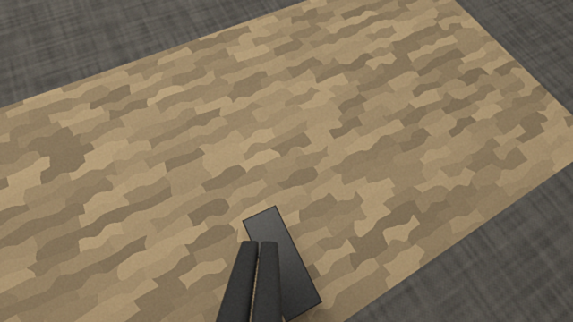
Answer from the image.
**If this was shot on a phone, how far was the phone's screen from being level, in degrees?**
About 22 degrees.

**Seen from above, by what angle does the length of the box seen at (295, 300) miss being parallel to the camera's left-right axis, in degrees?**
About 64 degrees.

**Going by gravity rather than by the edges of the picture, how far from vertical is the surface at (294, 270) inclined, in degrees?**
About 90 degrees.

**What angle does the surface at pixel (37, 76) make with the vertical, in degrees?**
About 90 degrees.

